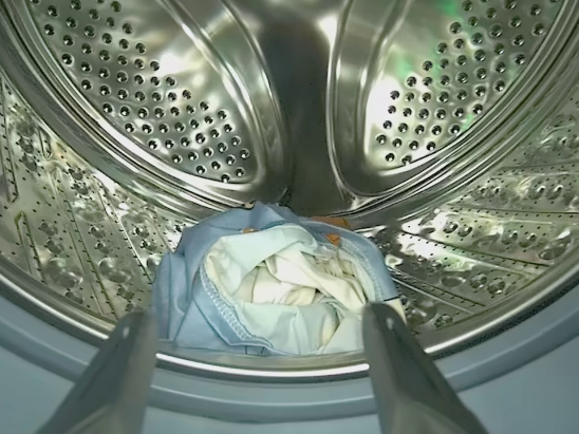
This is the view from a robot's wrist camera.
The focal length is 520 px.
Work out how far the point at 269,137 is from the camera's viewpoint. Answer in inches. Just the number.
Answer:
19.2
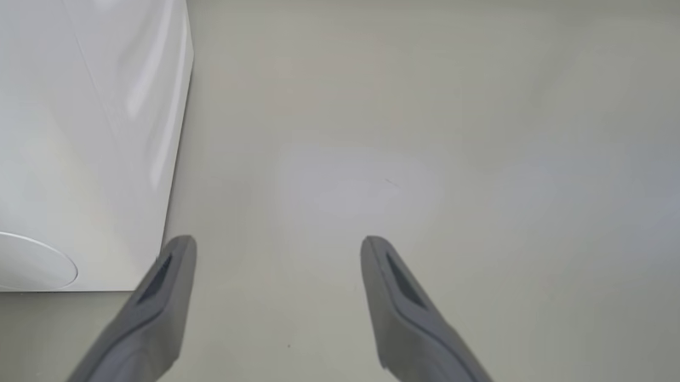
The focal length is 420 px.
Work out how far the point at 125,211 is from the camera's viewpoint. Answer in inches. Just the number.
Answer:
12.1
